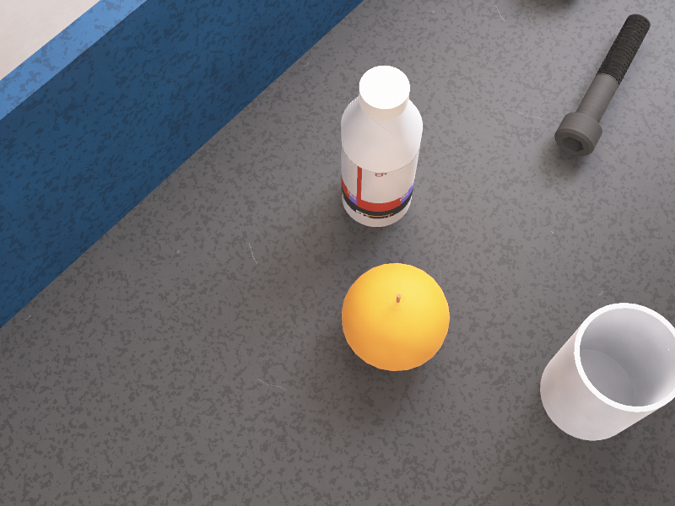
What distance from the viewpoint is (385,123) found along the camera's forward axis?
0.519 metres

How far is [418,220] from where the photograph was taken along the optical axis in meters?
0.635

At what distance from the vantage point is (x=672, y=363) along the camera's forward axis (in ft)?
1.675

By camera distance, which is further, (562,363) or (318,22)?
(318,22)

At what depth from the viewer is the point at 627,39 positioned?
0.665 metres

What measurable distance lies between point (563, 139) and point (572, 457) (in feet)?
0.770

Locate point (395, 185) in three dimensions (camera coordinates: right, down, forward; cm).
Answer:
(3.9, -4.6, 57.3)

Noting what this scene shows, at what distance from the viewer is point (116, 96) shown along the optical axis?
20.94 inches

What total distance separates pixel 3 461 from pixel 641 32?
0.566 metres

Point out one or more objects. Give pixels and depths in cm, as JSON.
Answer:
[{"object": "bolt", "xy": [602, 90], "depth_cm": 64.6}]

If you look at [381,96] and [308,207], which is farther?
[308,207]

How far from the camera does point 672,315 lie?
605mm

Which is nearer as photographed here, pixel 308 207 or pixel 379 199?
pixel 379 199

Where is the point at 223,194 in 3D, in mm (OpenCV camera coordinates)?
(-86, -44, 645)

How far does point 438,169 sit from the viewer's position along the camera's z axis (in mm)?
651

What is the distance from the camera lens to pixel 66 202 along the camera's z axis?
566 mm

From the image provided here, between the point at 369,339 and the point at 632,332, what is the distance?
16.7 cm

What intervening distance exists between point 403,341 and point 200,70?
232 millimetres
